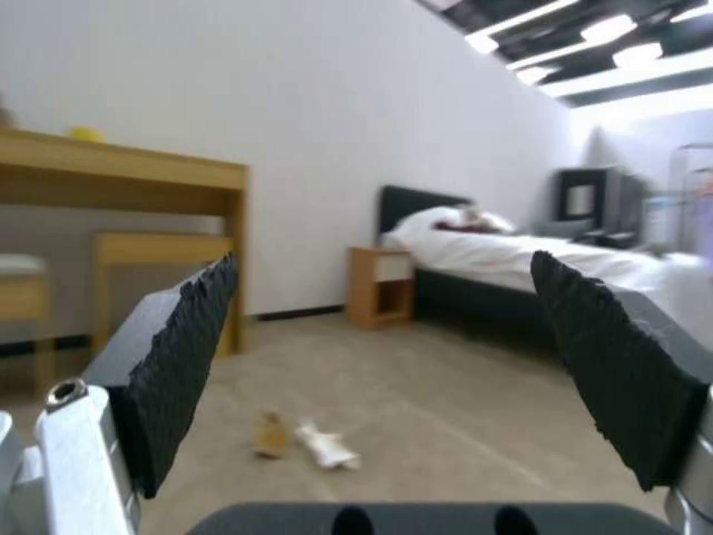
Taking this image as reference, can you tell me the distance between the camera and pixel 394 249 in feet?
8.82

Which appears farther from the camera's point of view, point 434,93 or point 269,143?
point 434,93

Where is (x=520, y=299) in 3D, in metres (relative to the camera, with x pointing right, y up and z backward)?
(1.015, -0.153, -2.250)

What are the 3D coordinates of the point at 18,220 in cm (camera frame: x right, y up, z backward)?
(-164.8, 17.0, -173.9)

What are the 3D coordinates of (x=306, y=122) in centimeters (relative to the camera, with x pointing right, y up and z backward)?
(-37.8, 79.8, -264.4)

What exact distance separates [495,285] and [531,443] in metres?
1.11

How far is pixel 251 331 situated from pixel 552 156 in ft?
14.49

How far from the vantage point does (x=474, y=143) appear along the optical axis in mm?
3850

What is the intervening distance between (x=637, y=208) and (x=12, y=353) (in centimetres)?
630.6

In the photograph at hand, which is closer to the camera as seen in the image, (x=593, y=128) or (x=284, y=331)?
(x=284, y=331)

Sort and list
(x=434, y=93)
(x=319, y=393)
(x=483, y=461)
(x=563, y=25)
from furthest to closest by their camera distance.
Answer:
(x=563, y=25) > (x=434, y=93) > (x=319, y=393) > (x=483, y=461)

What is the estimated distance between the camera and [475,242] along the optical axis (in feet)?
8.25

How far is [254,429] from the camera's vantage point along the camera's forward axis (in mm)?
1328

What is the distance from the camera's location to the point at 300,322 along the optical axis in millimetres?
2690

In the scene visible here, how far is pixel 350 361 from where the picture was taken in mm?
2035

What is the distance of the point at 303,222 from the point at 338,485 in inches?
72.32

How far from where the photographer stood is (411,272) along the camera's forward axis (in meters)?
2.81

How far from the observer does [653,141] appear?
4834 millimetres

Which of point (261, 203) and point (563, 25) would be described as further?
point (563, 25)

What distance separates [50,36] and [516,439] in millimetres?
2537

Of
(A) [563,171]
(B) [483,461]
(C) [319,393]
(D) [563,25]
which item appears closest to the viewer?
(B) [483,461]

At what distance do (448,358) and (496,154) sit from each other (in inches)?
101.03

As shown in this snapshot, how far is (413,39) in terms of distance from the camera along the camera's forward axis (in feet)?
10.41
